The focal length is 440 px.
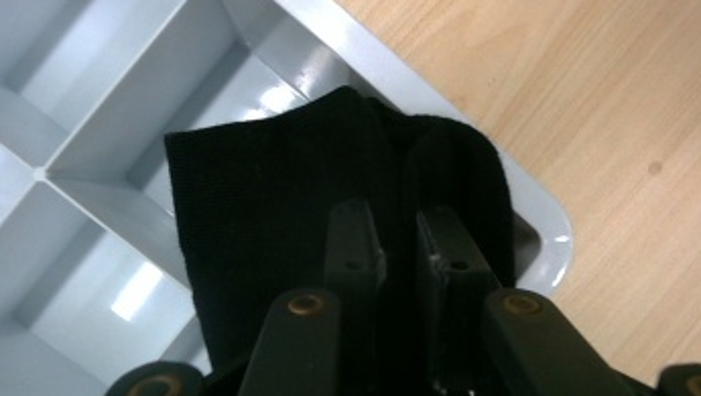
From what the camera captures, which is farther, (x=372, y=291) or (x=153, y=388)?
(x=372, y=291)

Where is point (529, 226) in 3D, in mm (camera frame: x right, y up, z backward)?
(43, -7, -106)

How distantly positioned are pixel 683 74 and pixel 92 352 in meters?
0.281

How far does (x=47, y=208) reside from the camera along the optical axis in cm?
13.8

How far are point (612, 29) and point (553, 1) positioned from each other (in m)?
0.029

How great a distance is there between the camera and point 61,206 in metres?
0.145

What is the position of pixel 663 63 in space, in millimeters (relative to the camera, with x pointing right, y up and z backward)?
(139, 60, -197)

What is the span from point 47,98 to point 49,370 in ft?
0.346

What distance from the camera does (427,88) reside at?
0.106 m

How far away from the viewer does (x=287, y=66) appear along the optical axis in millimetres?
154

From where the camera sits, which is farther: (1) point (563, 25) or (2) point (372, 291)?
(1) point (563, 25)

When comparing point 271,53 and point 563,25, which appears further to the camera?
point 563,25

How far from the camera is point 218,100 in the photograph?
177 mm

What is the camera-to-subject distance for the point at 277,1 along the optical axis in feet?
0.335

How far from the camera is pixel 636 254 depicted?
0.650 feet

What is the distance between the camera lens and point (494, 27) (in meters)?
0.190

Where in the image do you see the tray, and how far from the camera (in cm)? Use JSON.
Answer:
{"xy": [395, 59], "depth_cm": 10.5}

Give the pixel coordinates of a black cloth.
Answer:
(273, 185)

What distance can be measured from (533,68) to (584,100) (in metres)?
0.027
